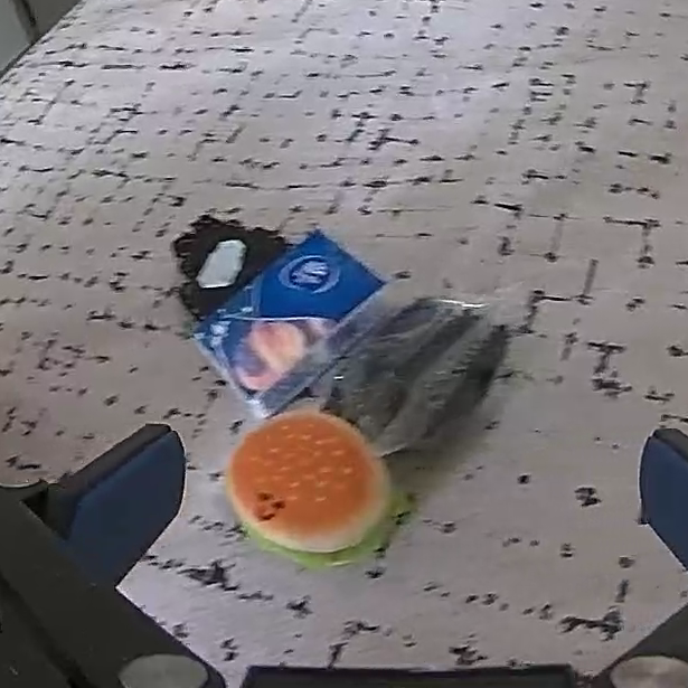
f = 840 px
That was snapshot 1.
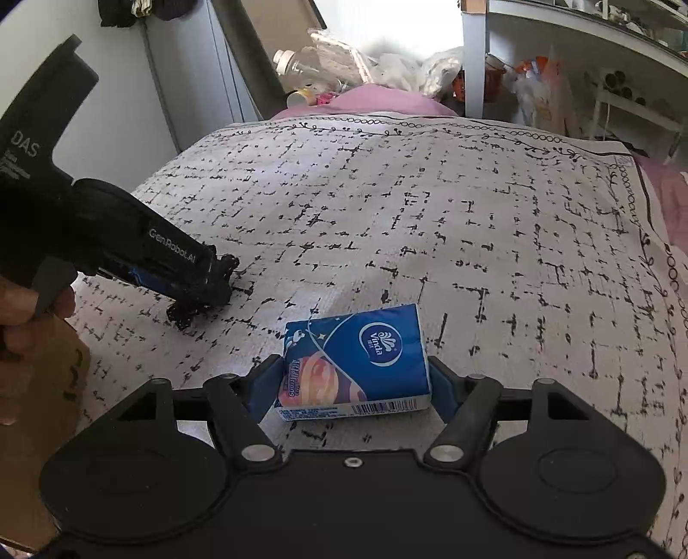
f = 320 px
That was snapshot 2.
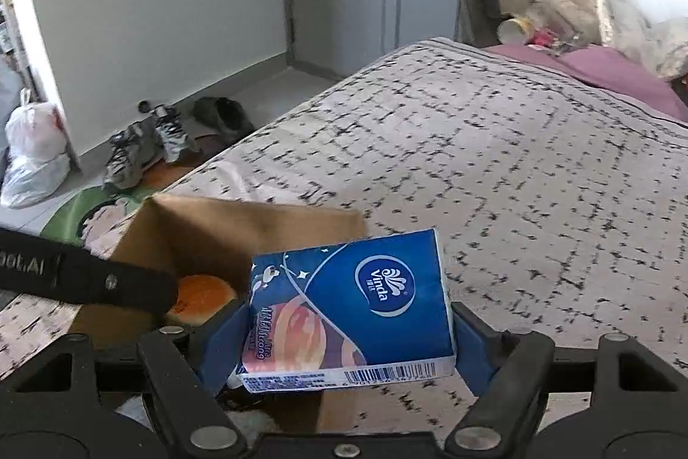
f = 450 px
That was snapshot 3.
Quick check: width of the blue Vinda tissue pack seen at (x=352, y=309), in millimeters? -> 60
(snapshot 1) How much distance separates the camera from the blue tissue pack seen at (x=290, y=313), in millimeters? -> 327
